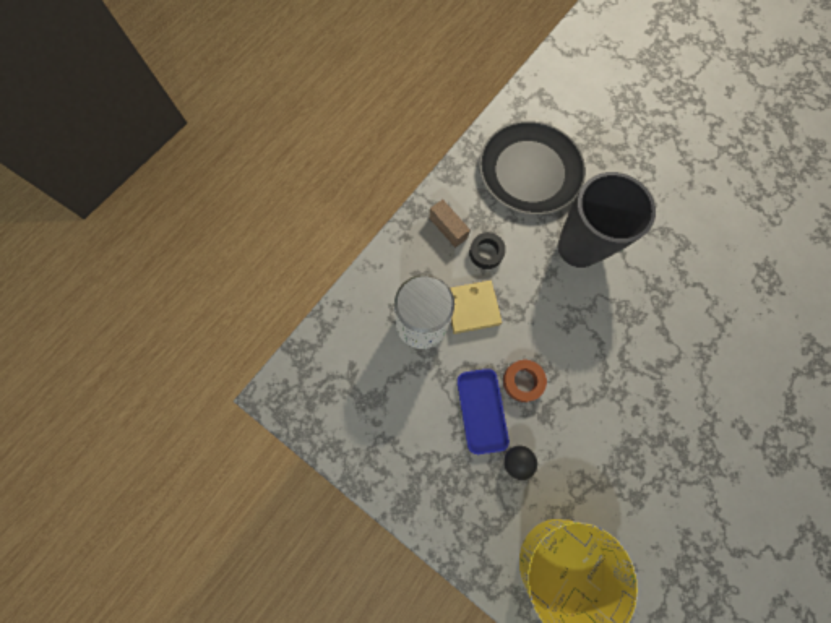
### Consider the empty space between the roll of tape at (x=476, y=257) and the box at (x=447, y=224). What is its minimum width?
0.010m.

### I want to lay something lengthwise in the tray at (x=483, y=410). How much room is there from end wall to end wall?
0.105m.

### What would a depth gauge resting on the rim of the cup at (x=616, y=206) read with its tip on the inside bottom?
0.126m.

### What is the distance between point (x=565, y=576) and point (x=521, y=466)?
0.148m.

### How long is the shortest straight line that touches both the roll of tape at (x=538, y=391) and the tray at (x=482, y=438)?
0.008m.

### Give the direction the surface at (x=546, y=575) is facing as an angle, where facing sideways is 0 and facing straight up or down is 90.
90°.

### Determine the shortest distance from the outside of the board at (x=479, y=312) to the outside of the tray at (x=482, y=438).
0.057m.

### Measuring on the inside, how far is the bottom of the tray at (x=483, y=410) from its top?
0.008m.

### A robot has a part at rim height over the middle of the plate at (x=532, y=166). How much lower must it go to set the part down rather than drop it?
0.013m.

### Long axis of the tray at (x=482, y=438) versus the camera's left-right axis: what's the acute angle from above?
82°.

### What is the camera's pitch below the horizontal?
75°.

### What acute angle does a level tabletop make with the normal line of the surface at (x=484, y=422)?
90°.

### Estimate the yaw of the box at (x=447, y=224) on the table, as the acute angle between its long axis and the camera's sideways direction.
51°.

